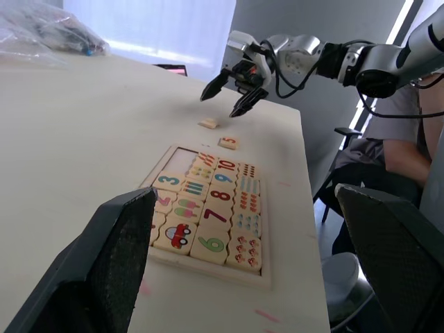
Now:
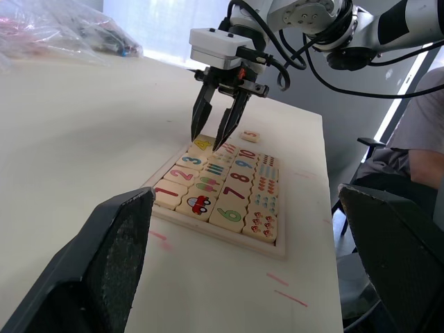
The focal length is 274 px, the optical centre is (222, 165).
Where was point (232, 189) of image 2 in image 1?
[213, 211]
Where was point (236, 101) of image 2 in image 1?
moved
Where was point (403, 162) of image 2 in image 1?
[379, 151]
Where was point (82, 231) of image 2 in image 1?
on the gripper
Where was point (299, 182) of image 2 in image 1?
[281, 192]
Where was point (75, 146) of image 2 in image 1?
[36, 175]
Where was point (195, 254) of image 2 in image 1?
[177, 300]
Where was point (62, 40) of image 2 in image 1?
[17, 43]
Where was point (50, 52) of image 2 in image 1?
[4, 57]
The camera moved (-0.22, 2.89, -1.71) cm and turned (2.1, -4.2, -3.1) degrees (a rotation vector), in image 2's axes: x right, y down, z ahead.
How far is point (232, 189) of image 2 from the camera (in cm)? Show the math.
Match in image 1: (213, 211)
Lens distortion: small
Without the rotation = (213, 211) rotated by (-2.1, 4.2, 3.1) degrees = (230, 221)
Disparity in y = 221 - 189 = 32 px
Pixels from centre = 221 - 165 = 56 px
Depth = (focal length * move down - pixels from centre * move ahead) / disparity = (274 * 2.89 - 56 * (-1.71)) / 32 = (791.86 - (-95.76)) / 32 = 887.62 / 32 = 27.7 cm
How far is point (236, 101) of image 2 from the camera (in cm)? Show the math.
Match in image 1: it moved, so can't triangulate
Estimated depth ~ 34.2 cm
